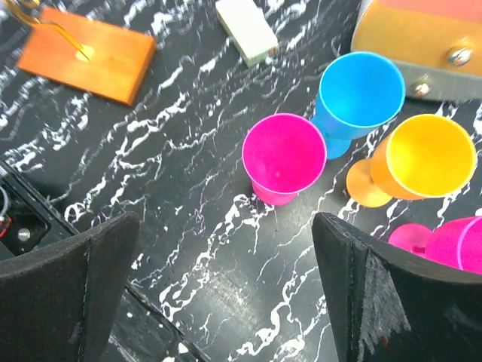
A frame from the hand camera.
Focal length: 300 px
If this photo were flipped top to bottom, which half would the orange goblet appear in, left or right?
A. left
B. right
B.
Seen from the wrist camera, should the robot steer its gripper left or right to approach the orange goblet?
A. left
B. right
B.
